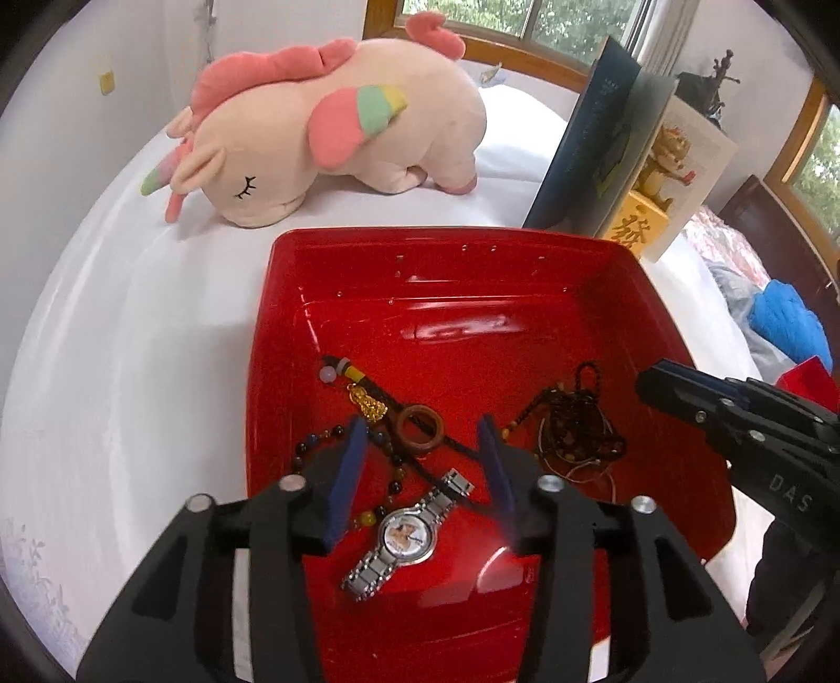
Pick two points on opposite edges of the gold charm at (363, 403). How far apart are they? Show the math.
True span ≈ 2.5 cm
Edge pixels: (348, 392), (382, 418)
Span in the image = sqrt((382 - 348)^2 + (418 - 392)^2) = 43 px
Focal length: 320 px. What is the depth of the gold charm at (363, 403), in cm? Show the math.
Distance from the camera = focal length * true span / span in the image = 320 * 2.5 / 43 = 18.6 cm
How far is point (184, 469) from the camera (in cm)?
14.5
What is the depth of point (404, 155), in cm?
24.8
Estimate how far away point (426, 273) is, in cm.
21.2
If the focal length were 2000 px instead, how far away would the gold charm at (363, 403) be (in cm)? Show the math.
Distance from the camera = focal length * true span / span in the image = 2000 * 2.5 / 43 = 116.3 cm
